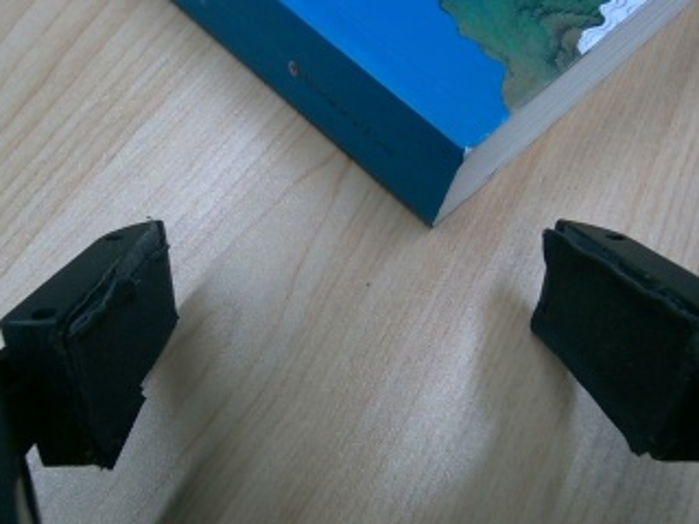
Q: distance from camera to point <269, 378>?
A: about 95 mm
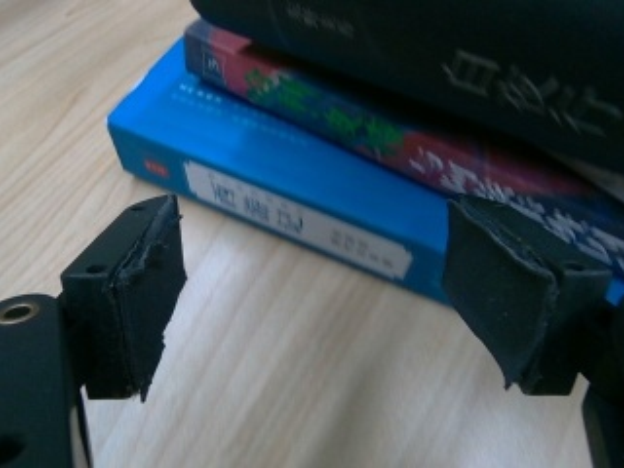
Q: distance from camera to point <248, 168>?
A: about 141 mm
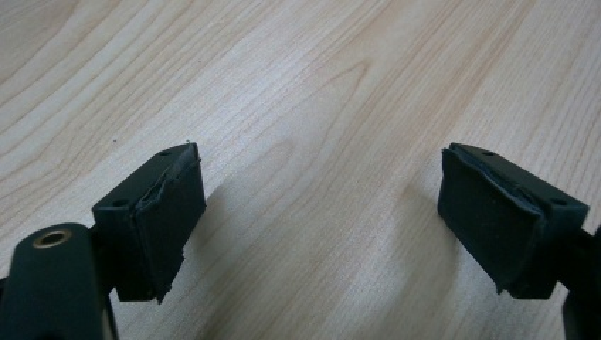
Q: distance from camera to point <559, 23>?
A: about 137 mm
